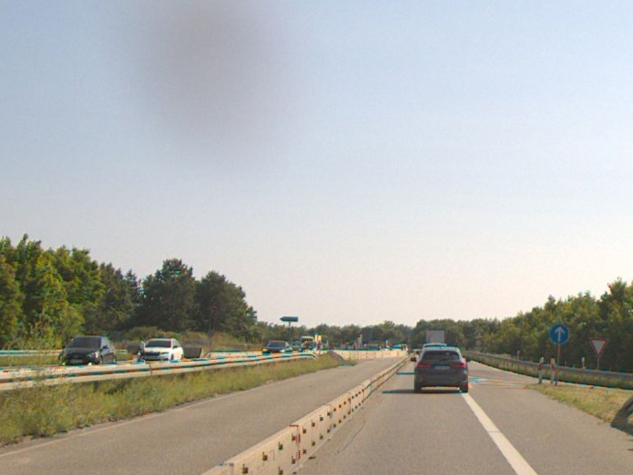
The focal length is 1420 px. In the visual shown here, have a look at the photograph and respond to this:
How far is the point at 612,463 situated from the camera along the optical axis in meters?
18.5

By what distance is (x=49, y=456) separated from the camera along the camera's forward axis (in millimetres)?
19318

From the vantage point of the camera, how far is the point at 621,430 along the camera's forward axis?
25.7 m

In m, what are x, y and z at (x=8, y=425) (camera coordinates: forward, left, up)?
(22.55, 4.77, -2.79)

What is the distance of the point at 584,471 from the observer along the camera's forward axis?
56.1 ft

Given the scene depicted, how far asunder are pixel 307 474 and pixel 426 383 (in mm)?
28585

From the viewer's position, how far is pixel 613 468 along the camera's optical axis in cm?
1765

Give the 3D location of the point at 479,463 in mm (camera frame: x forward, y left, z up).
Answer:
(18357, -2129, -2803)

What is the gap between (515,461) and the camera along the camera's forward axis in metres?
18.7

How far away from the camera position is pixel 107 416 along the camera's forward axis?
1120 inches

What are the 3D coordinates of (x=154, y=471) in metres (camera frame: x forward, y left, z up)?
(17.34, 1.96, -2.70)

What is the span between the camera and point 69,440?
2288cm

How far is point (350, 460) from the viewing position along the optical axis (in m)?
18.8
